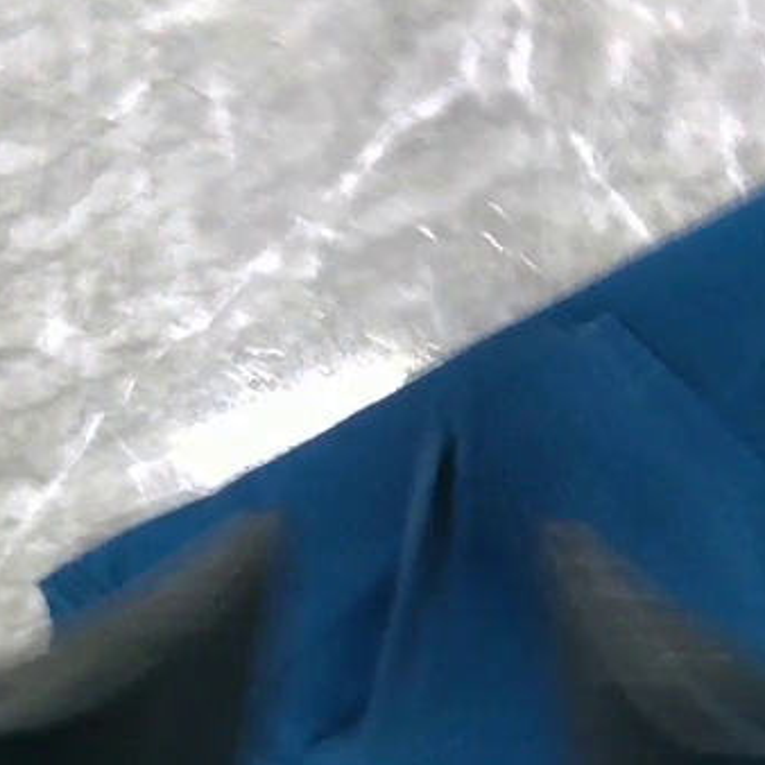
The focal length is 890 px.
- left/right distance from the fingertips to the fabric at x=671, y=406
A) right: 74 millimeters B) left: 74 millimeters
- A
- How far forward until the jaws are level with the fabric at x=671, y=406?
A) 101 millimeters B) 55 millimeters C) 30 millimeters D) 183 millimeters
- A
